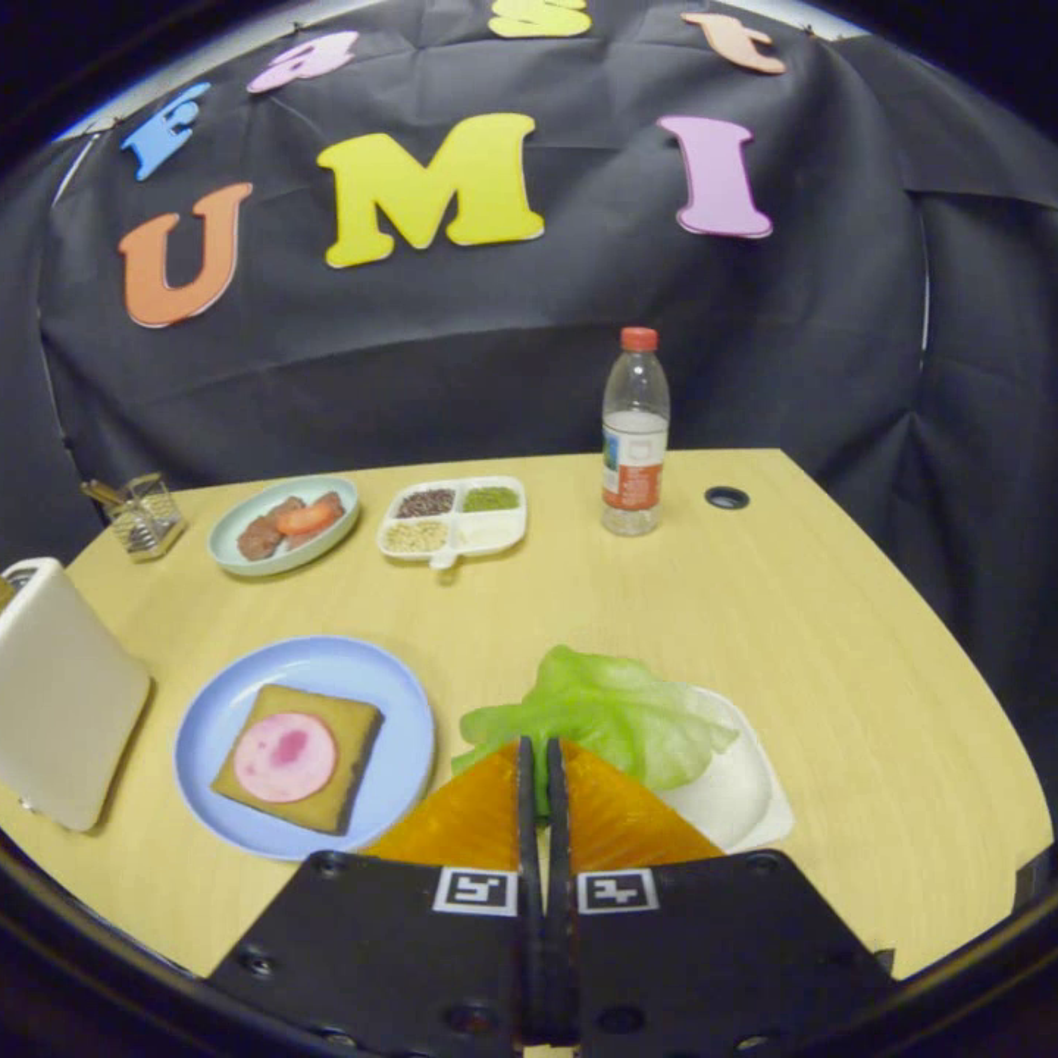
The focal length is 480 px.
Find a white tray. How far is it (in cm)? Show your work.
Pixel: (482, 531)
Opposite edges: (378, 530), (526, 517)
Size in pixels = √((526 - 378)² + (530 - 517)²) = 149 px
True size ≈ 16.9 cm
Depth = focal length × true size / size in pixels = 480 × 16.9 / 149 = 54.4 cm
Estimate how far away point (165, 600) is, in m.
0.415
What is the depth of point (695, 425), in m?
0.802
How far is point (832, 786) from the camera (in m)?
0.225
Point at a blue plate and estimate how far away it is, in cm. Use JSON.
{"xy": [340, 666], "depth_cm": 33.4}
